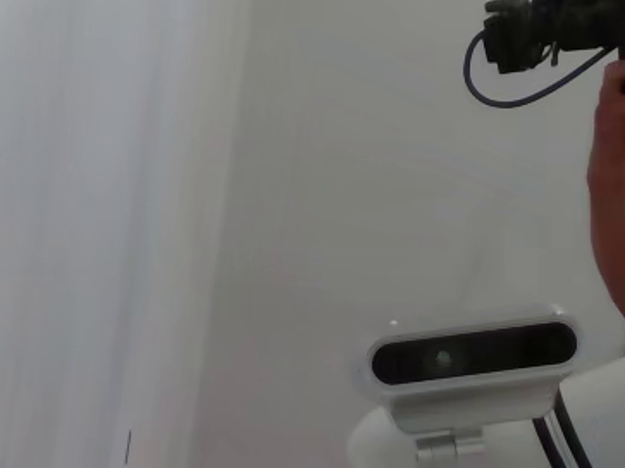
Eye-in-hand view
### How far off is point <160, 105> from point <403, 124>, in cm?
The Euclidean distance from point <403, 124> to point <160, 105> measures 60.2 cm.

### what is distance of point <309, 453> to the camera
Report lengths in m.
The estimated depth of point <309, 453> from the camera is 1.773 m.

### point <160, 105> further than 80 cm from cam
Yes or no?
yes

